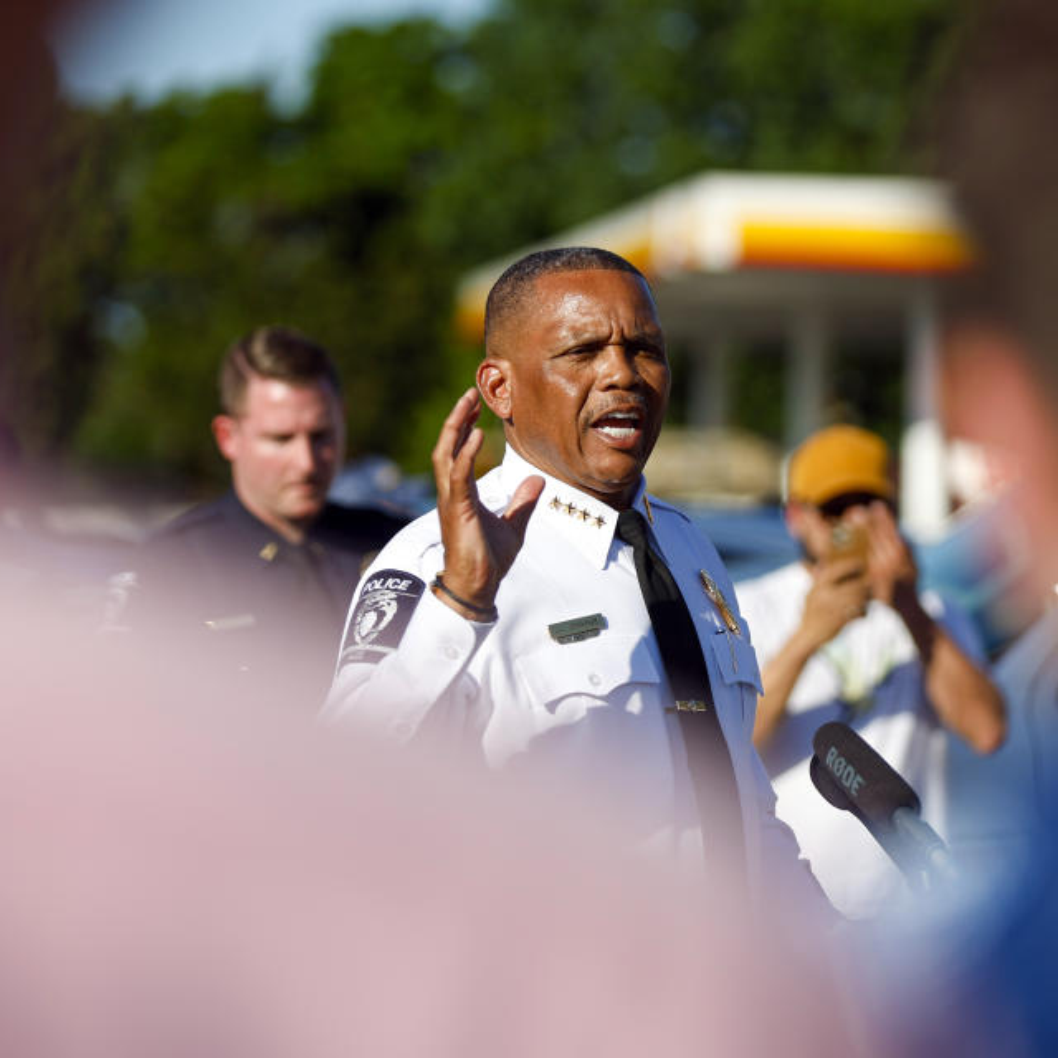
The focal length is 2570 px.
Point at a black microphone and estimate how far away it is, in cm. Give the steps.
Pixel: (880, 804)
Edge pixels: (817, 731), (946, 883)
Apparent size = sqrt((946 - 817)^2 + (883 - 731)^2) = 199 px
Physical size: about 16.7 cm
Distance = focal length * physical size / apparent size = 2570 * 16.7 / 199 = 215.7 cm
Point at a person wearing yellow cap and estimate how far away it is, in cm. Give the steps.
Pixel: (858, 657)
Edge pixels: (842, 425), (875, 911)
Apparent size = sqrt((875 - 842)^2 + (911 - 425)^2) = 487 px
Physical size: about 78.9 cm
Distance = focal length * physical size / apparent size = 2570 * 78.9 / 487 = 416.4 cm
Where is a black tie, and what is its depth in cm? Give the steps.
Pixel: (691, 701)
Edge pixels: (632, 509), (738, 876)
Apparent size = sqrt((738 - 632)^2 + (876 - 509)^2) = 382 px
Physical size: about 37.9 cm
Distance = focal length * physical size / apparent size = 2570 * 37.9 / 382 = 255.0 cm
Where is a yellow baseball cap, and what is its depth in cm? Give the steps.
Pixel: (838, 465)
Edge pixels: (786, 476), (888, 455)
Apparent size = sqrt((888 - 786)^2 + (476 - 455)^2) = 104 px
Physical size: about 17.5 cm
Distance = focal length * physical size / apparent size = 2570 * 17.5 / 104 = 432.5 cm
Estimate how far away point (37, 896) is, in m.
1.479
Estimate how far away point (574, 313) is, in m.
2.716
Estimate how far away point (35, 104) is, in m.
1.475
